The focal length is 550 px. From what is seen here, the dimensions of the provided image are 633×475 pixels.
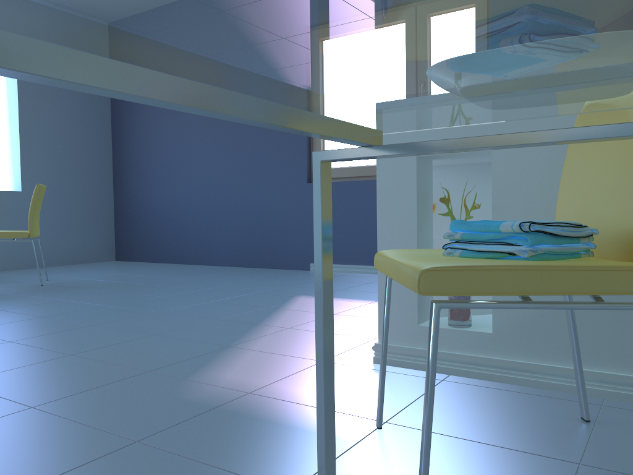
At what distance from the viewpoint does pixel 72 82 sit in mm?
390

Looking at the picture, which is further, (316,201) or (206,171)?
(206,171)

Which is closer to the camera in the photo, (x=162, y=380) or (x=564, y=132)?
(x=564, y=132)

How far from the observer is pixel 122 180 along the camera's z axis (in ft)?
18.7

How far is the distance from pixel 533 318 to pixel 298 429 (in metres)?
0.68

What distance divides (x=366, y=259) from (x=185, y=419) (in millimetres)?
3023

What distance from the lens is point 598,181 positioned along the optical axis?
1036 millimetres

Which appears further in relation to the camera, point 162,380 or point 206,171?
point 206,171

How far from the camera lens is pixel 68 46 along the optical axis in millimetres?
385

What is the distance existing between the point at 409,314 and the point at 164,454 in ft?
2.69

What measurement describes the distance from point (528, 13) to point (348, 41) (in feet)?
0.39

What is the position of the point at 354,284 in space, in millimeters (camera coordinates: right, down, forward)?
(248, 305, 3580)

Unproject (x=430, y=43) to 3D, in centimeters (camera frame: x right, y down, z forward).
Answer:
(8, -14, 39)

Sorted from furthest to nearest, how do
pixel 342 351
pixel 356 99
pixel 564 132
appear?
pixel 342 351
pixel 564 132
pixel 356 99

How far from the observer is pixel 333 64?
1.45 ft

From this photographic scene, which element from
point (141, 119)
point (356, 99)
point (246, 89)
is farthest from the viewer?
point (141, 119)

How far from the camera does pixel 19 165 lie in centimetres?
499

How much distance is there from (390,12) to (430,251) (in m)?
0.79

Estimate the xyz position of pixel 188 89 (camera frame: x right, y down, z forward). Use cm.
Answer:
(-11, -13, 48)

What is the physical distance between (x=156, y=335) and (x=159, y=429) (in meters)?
0.98

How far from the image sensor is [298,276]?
13.3ft

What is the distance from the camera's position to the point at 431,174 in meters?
1.69

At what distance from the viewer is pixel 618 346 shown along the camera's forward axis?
1.32 m
